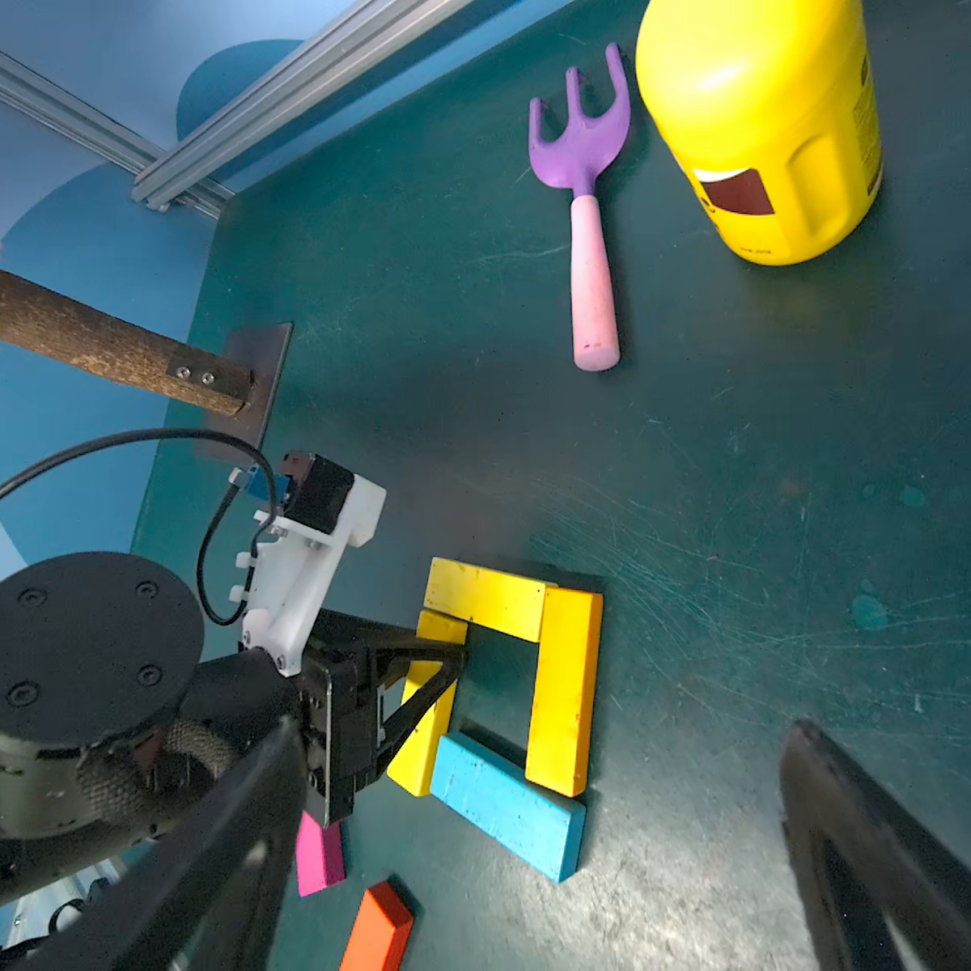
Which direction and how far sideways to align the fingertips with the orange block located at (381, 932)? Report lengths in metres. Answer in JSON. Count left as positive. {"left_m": 0.084}
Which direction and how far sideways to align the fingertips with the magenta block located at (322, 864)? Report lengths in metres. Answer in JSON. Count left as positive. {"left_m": 0.132}
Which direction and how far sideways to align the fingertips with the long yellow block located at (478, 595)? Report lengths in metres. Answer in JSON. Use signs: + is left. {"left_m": 0.032}
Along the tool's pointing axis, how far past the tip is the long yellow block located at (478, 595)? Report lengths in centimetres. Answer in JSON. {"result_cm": 19.3}
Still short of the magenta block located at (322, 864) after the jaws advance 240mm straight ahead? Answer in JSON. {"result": false}
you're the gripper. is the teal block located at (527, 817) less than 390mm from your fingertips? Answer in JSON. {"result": true}
